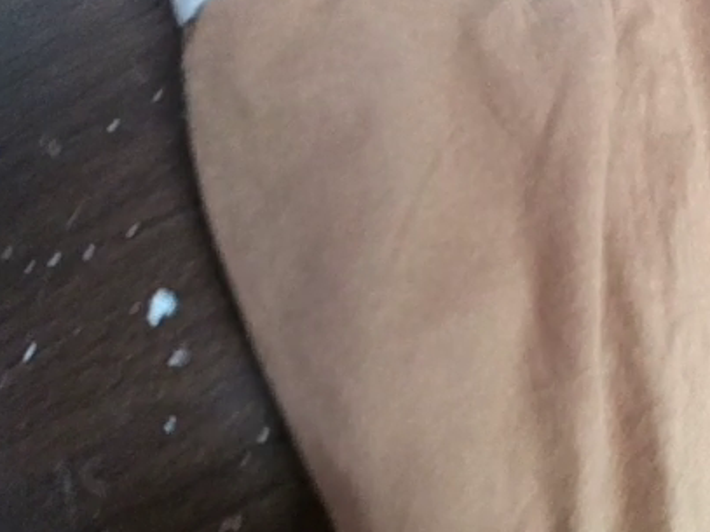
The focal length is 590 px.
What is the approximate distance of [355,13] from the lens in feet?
0.31

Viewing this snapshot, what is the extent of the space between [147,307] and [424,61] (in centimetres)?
6.2

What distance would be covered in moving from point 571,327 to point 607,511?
0.111ft

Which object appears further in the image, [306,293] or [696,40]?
[696,40]

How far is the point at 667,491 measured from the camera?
0.293 feet

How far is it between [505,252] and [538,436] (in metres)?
0.03

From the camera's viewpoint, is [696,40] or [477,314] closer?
[477,314]

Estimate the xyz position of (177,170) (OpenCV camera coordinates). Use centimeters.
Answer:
(-3.0, -1.7, 9.7)

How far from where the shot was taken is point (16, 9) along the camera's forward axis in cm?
9.3

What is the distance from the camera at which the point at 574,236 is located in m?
0.10

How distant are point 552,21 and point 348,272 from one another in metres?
0.06

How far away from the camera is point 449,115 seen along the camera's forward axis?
0.315 ft

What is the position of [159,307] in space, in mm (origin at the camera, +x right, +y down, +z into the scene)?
(-33, 7, 94)

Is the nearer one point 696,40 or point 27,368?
point 27,368

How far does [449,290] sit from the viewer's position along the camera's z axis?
92 millimetres

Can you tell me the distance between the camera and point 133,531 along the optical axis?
3.48 inches

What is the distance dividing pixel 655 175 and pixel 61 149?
111 mm

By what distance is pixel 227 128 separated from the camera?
9.1 centimetres

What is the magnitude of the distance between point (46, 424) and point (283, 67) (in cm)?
7.1

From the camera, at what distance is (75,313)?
0.298 feet

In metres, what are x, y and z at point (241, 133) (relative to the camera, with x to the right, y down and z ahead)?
(-0.018, -0.021, 0.091)
